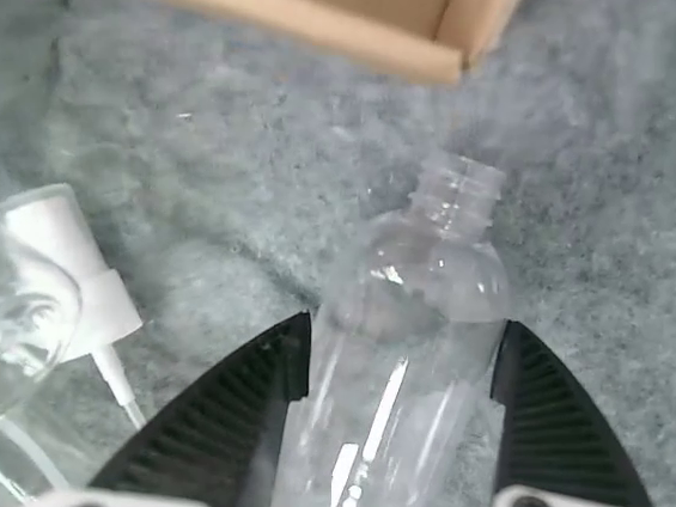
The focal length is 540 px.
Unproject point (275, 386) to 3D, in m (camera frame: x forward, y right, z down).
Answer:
(0.106, -0.012, 0.026)

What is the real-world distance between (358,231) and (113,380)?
7.3cm

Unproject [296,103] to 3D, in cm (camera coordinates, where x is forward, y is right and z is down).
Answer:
(13.2, -1.0, -3.7)

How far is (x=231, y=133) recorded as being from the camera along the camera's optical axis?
135 mm

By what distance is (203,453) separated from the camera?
0.09 m

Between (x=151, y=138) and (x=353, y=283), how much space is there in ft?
0.20

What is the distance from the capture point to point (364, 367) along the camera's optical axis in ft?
0.46

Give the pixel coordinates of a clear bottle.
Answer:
(428,270)

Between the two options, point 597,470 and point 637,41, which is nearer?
point 597,470

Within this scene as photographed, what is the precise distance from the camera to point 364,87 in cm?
13.0

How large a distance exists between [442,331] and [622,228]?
0.176 ft

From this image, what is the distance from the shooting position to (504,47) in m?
0.12

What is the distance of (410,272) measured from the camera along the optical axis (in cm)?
13.1

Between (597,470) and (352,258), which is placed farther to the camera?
(352,258)

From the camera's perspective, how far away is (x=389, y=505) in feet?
0.48

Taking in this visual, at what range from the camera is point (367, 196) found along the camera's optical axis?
13.7 centimetres

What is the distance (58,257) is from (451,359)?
0.10 metres
